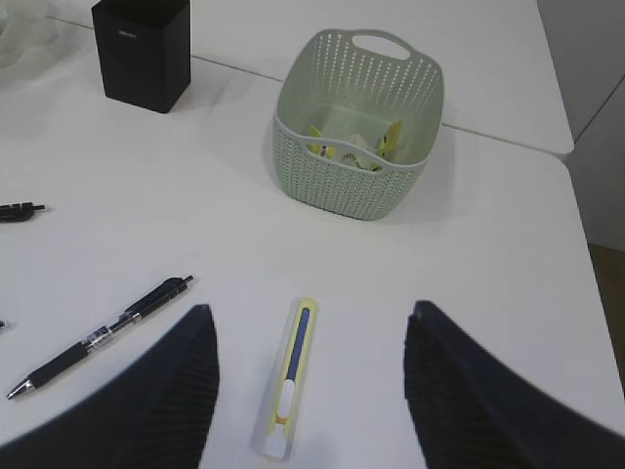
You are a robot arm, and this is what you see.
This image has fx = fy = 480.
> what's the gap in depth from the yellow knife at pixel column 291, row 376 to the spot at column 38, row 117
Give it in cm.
15.0 cm.
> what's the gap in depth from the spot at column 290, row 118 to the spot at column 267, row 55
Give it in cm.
14.9 cm.
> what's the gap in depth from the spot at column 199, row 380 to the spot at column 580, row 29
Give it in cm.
97.7 cm.
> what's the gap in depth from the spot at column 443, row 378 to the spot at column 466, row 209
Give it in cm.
42.8 cm.
